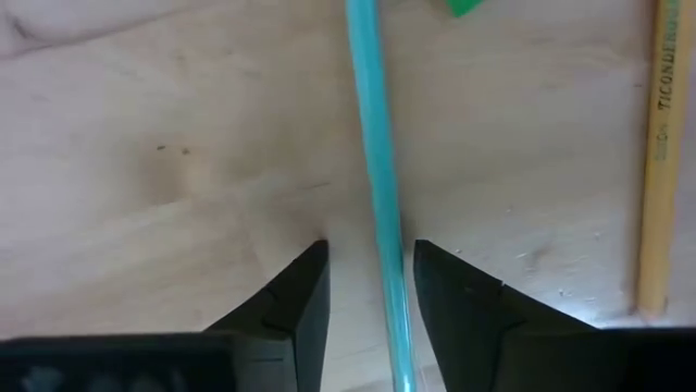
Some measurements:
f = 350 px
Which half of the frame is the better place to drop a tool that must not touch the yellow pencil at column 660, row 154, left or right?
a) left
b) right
a) left
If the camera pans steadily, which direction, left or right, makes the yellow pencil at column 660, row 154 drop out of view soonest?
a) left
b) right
a) left
